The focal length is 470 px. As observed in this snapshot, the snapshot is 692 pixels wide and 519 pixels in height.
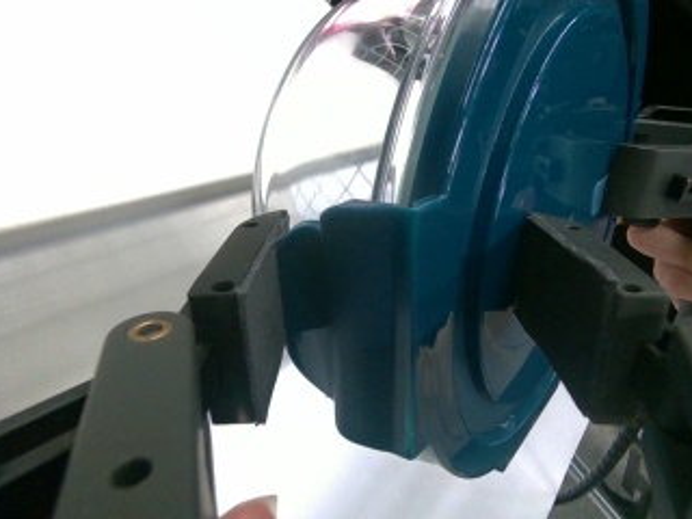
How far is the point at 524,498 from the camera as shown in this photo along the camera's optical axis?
0.431 metres

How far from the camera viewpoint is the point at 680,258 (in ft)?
0.707

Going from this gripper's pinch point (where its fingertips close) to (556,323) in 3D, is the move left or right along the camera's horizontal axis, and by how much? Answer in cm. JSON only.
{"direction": "right", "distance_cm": 3.1}

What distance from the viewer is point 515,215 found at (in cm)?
10.3

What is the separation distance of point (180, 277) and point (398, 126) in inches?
13.00

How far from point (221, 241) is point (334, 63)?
0.320 meters

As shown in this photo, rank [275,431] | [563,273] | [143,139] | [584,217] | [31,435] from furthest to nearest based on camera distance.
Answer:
[143,139] → [275,431] → [584,217] → [563,273] → [31,435]

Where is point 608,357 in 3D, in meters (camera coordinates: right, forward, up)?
(0.046, 0.079, -0.017)

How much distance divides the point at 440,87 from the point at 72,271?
1.118ft

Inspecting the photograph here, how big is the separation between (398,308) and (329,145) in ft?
0.174

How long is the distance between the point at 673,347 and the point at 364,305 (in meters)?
0.052

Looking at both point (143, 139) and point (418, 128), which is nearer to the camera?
point (418, 128)

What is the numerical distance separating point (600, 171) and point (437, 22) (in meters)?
0.096

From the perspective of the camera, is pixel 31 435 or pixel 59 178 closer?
pixel 31 435

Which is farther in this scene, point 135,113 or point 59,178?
point 135,113

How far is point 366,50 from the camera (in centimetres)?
11.8

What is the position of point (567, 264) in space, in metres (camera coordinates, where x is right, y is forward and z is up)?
(0.044, 0.089, -0.001)

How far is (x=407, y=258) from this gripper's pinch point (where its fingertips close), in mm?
25

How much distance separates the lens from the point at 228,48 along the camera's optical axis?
632 mm

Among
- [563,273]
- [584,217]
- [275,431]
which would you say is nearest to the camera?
[563,273]

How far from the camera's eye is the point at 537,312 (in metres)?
0.101

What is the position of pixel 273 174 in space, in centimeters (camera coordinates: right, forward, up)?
(-2.2, 14.8, 2.7)

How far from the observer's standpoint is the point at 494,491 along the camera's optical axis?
1.369 ft

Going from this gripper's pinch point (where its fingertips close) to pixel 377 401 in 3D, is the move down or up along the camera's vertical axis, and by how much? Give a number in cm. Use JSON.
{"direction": "down", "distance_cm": 3.3}

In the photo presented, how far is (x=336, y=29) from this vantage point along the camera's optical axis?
0.135 metres

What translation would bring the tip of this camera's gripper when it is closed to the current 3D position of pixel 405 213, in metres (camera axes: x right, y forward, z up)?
(-0.001, -0.025, 0.004)

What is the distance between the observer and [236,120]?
55.0 centimetres
